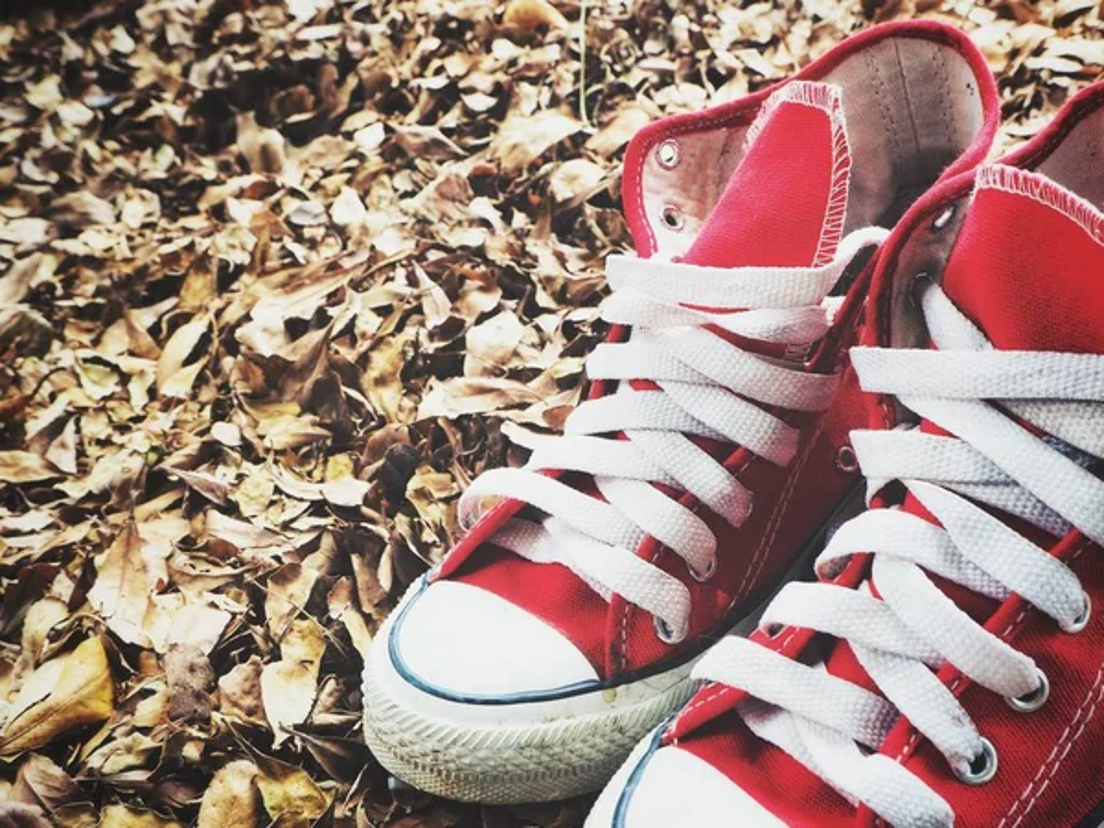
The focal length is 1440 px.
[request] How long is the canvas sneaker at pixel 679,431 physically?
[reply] around 280 millimeters
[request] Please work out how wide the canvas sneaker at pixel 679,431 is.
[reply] around 86 millimeters
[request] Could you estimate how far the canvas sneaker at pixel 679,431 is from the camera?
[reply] around 449 millimeters
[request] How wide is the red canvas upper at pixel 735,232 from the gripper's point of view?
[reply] around 82 millimeters
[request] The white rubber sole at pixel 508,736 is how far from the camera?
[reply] around 429 millimeters
